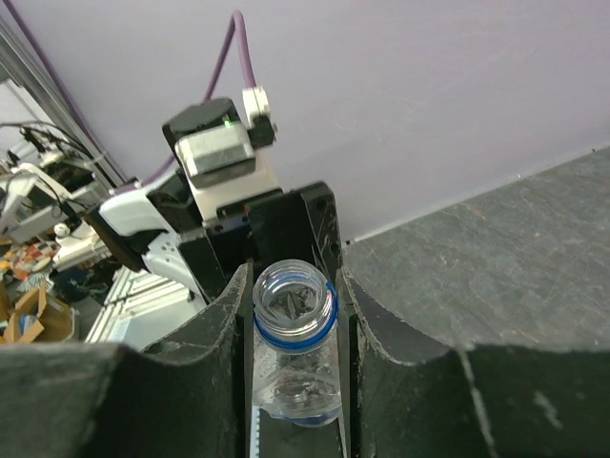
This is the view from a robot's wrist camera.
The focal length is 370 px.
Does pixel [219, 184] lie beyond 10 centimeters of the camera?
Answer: yes
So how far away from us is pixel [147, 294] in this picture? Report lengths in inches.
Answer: about 37.0 inches
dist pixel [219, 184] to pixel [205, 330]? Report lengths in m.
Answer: about 0.175 meters
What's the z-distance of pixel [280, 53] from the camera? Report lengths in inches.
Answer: about 24.8 inches
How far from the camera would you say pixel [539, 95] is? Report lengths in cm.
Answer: about 69.7 centimeters
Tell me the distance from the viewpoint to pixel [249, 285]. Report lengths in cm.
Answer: about 13.3 centimeters
